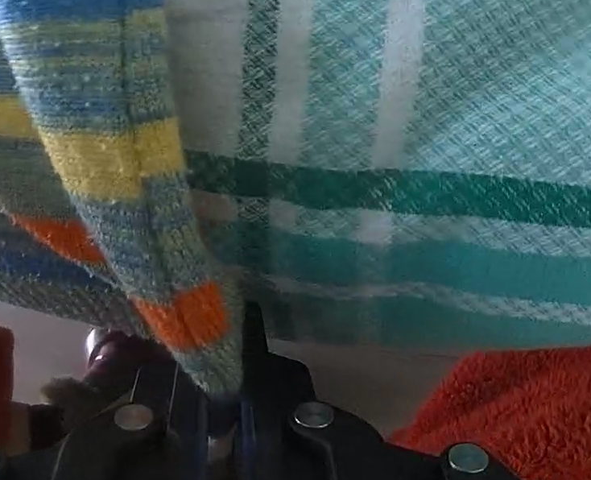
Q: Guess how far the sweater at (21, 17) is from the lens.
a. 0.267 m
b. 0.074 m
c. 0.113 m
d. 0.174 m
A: b
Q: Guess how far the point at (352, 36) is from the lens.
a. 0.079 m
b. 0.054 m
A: a
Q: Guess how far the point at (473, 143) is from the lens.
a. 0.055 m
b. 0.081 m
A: b
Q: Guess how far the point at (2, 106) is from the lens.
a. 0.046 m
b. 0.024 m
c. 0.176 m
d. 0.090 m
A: d
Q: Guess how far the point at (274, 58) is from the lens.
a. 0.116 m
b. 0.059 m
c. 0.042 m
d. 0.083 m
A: d
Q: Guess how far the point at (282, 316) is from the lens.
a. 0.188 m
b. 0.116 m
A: b
